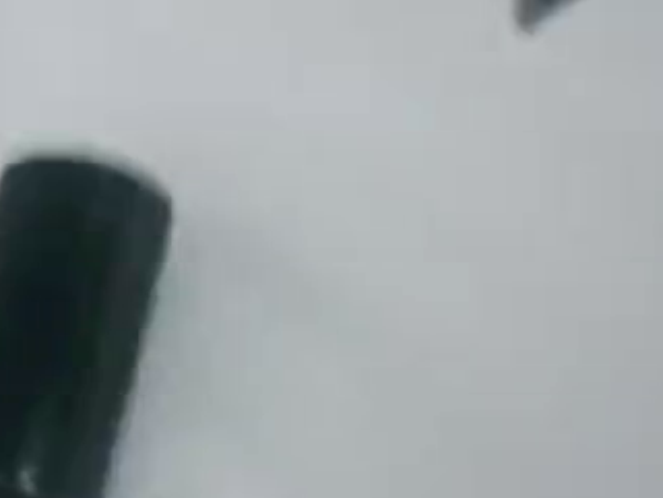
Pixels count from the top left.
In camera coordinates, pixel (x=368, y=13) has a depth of 19 cm.
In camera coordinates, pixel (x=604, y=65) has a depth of 20 cm.
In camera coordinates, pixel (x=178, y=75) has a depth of 19 cm.
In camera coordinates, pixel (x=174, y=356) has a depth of 22 cm.
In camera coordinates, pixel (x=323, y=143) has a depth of 20 cm.
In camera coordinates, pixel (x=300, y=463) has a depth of 24 cm.
